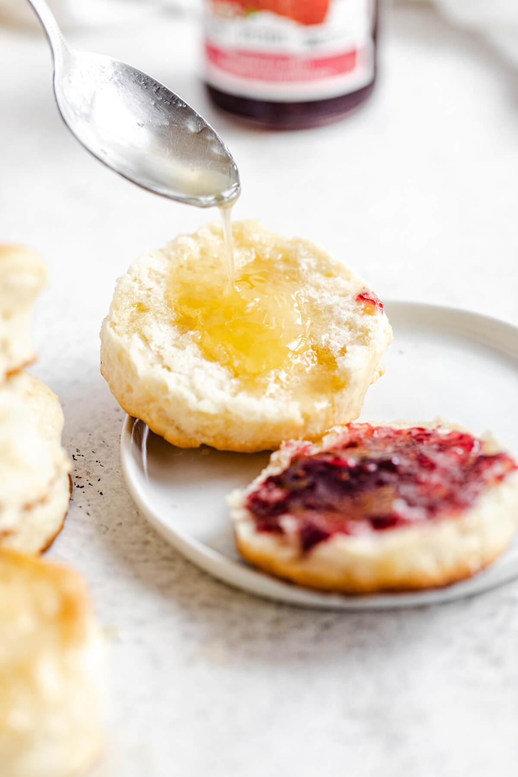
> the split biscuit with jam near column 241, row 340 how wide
It measures about 70 mm.
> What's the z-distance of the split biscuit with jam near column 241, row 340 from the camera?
Estimated at 304 mm.
